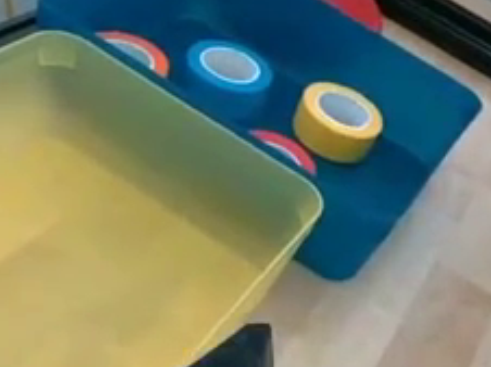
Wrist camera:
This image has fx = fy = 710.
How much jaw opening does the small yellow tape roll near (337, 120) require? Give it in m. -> 0.058 metres
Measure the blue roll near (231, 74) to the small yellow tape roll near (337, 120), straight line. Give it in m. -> 0.081 metres
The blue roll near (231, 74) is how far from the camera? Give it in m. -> 0.490 metres
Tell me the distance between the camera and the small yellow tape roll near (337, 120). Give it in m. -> 0.495 metres
